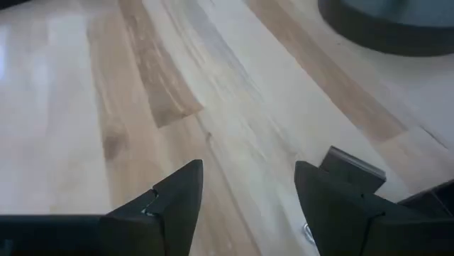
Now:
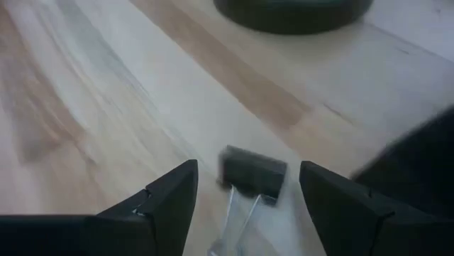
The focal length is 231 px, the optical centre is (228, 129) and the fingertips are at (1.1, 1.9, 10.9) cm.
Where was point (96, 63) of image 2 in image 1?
[210, 50]
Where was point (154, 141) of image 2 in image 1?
[261, 127]
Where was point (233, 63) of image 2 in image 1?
[332, 70]
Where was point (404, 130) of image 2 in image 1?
out of view
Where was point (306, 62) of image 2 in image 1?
[404, 82]
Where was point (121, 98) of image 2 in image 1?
[232, 85]
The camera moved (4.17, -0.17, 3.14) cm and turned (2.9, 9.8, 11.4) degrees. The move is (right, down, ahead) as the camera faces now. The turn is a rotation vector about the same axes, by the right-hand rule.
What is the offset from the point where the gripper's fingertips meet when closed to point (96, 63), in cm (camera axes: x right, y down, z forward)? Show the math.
Match in image 1: (210, 50)
Lens distortion: small
Without the rotation = (210, 50) rotated by (-2.9, -9.8, -11.4) degrees = (156, 70)
Parallax in x = 156 − 96 = 60 px
Pixels from centre = 156 − 228 = -72 px
Depth = (focal length × move right − pixels from centre × move ahead) ÷ parallax = (231 × 4.17 − (-72) × 3.14) ÷ 60 = (963.27 − (-226.08)) ÷ 60 = 1189.35 ÷ 60 = 19.8 cm
Right of the camera = (x − centre x) × depth ÷ focal length = (96 − 228) × 19.8 ÷ 231 = -11.3 cm
Down from the camera = (y − centre y) × depth ÷ focal length = (63 − 129) × 19.8 ÷ 231 = -5.7 cm
Offset = (right, down, depth) − fingertips = (-11.3, -5.7, 19.8) − (1.1, 1.9, 10.9) = (-12.4, -7.6, 8.9) cm
Would the fingertips close on that exact spot? no
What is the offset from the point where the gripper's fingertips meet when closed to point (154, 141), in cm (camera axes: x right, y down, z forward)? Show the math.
Match in image 1: (261, 127)
Lens distortion: small
Without the rotation = (261, 127) rotated by (-2.9, -9.8, -11.4) degrees = (222, 136)
Parallax in x = 222 − 154 = 68 px
Pixels from centre = 222 − 228 = -6 px
Depth = (focal length × move right − pixels from centre × move ahead) ÷ parallax = (231 × 4.17 − (-6) × 3.14) ÷ 68 = (963.27 − (-18.84)) ÷ 68 = 982.11 ÷ 68 = 14.4 cm
Right of the camera = (x − centre x) × depth ÷ focal length = (154 − 228) × 14.4 ÷ 231 = -4.6 cm
Down from the camera = (y − centre y) × depth ÷ focal length = (141 − 129) × 14.4 ÷ 231 = 0.7 cm
Offset = (right, down, depth) − fingertips = (-4.6, 0.7, 14.4) − (1.1, 1.9, 10.9) = (-5.7, -1.2, 3.5) cm
Would the fingertips close on that exact spot? no
